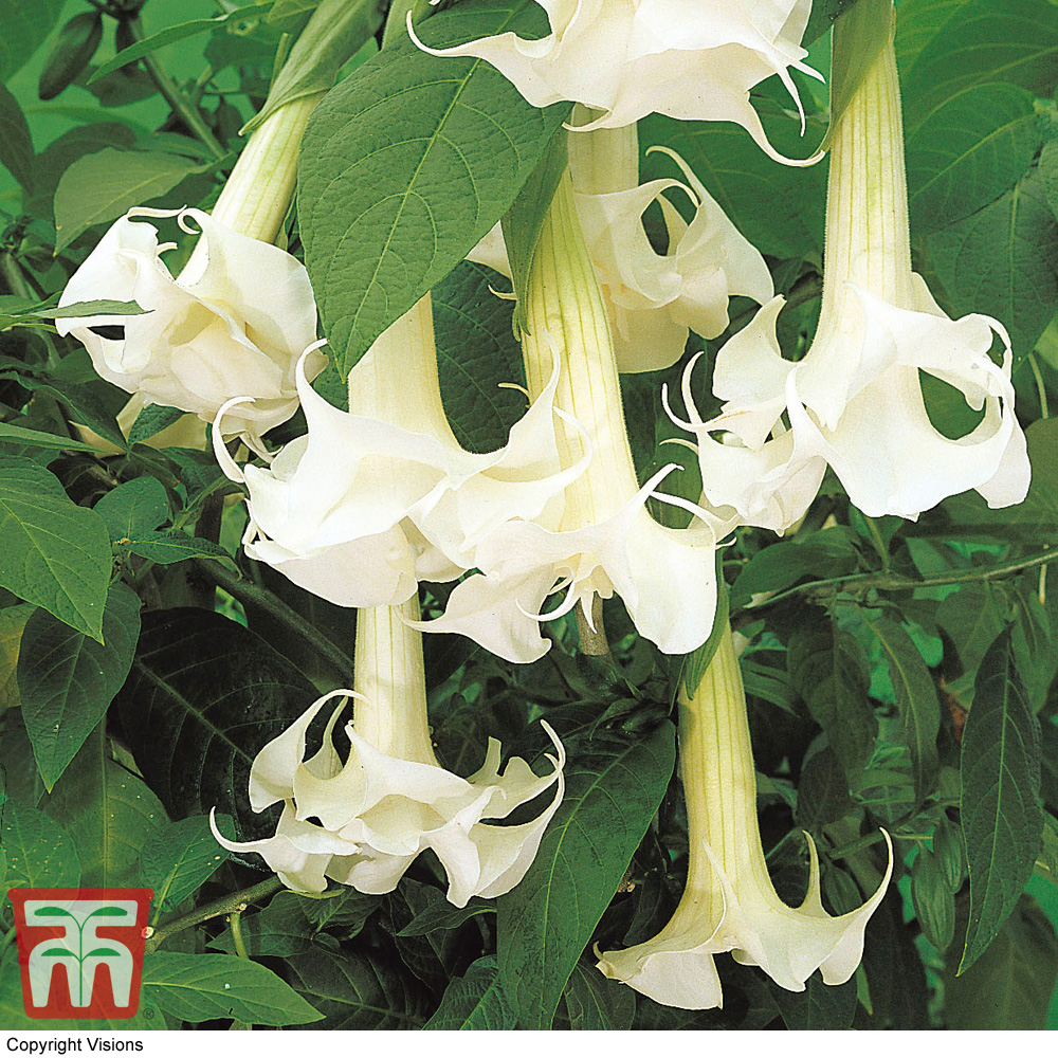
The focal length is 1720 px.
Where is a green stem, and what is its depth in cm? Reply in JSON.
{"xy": [275, 612], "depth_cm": 93.3}
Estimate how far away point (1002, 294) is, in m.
0.882
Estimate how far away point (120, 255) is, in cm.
72.7
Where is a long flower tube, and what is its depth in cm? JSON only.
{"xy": [595, 498], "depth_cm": 70.2}
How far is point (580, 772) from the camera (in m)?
0.839
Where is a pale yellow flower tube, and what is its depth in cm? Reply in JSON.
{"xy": [734, 871], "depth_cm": 83.4}
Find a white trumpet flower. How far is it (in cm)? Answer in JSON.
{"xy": [861, 360], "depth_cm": 65.9}
